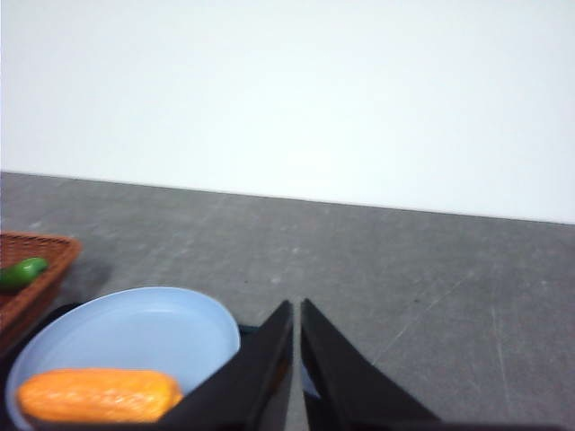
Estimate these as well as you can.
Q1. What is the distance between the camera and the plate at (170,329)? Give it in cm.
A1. About 44.1 cm

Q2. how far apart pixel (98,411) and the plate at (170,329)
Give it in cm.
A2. About 12.8 cm

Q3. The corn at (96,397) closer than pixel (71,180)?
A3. Yes

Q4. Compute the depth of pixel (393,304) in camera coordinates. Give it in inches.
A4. About 20.5 in

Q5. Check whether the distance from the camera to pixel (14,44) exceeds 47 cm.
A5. Yes

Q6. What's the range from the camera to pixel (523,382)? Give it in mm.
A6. About 417 mm

